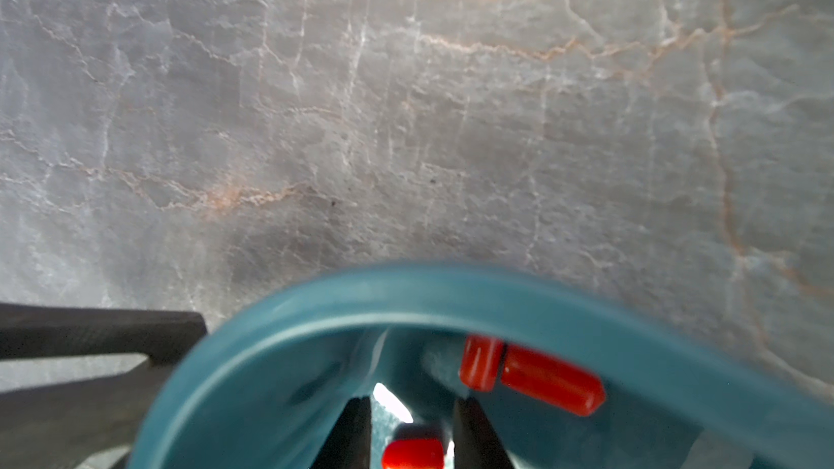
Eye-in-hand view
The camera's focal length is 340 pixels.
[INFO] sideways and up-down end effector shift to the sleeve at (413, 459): 1 millimetre to the right, 17 millimetres down
